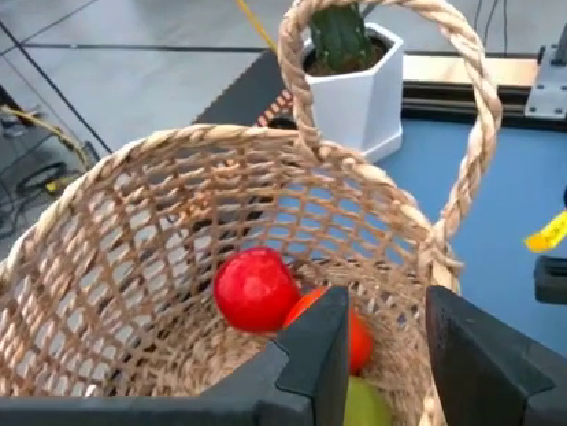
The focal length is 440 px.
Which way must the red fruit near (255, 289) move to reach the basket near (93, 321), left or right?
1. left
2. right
1. left

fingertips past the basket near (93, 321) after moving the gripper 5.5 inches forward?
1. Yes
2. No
2. No

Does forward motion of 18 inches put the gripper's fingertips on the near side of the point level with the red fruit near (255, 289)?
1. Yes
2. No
2. No

